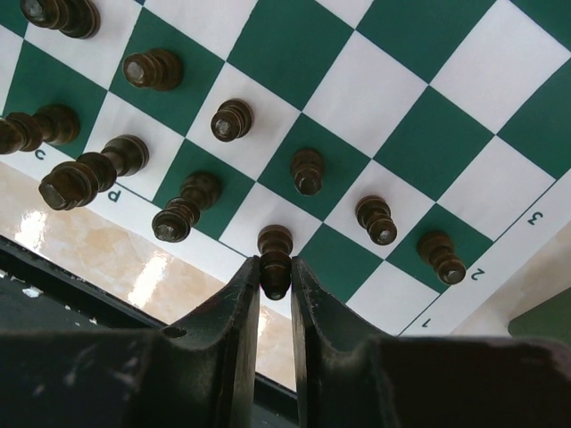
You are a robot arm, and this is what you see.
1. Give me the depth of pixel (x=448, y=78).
5.5 inches from the camera.
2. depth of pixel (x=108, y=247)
Maybe 7.1 inches.
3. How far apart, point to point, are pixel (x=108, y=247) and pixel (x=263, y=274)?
Approximately 3.7 inches.
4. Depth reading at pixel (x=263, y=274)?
5.4 inches.
